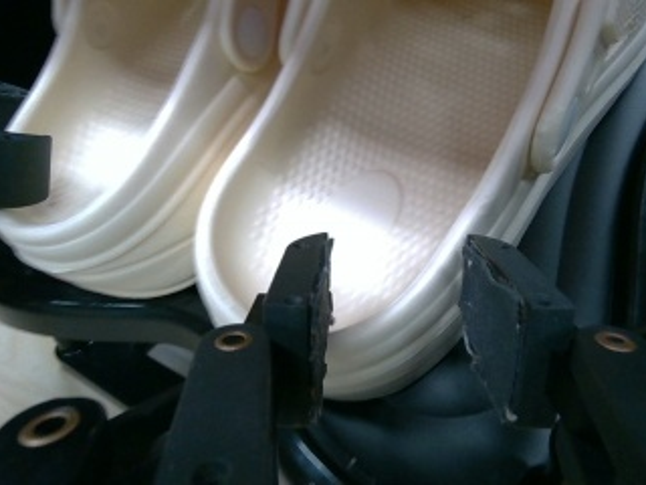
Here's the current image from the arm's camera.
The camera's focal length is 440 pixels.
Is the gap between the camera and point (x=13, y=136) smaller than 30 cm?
yep
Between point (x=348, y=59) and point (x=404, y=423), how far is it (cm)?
approximately 12.0 cm
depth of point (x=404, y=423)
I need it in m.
approximately 0.130 m
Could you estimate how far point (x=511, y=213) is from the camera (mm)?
approximately 117 mm
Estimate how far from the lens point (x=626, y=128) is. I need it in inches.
approximately 6.5 in
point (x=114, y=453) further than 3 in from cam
nope
